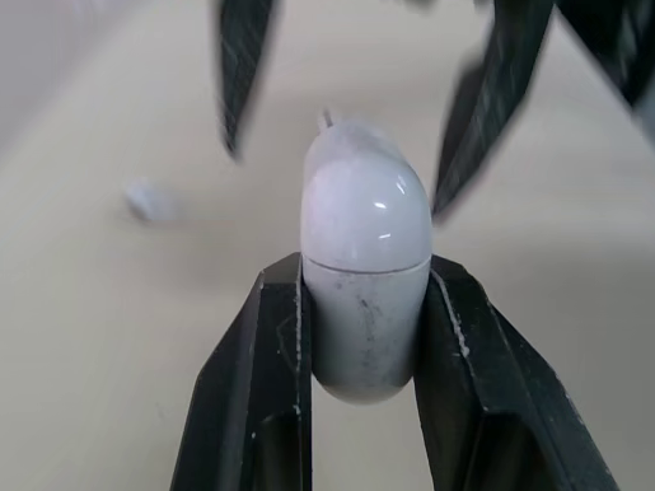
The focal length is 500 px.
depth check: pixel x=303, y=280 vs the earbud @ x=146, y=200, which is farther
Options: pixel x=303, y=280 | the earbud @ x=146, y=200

the earbud @ x=146, y=200

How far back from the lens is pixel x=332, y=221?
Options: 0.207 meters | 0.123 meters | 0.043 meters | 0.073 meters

0.073 meters

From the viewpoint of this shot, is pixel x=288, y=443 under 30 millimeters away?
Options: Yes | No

No

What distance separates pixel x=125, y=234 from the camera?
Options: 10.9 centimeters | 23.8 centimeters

23.8 centimeters

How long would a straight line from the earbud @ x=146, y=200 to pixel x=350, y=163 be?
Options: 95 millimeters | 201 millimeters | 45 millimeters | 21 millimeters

201 millimeters

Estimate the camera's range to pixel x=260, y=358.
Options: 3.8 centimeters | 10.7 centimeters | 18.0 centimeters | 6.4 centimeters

6.4 centimeters

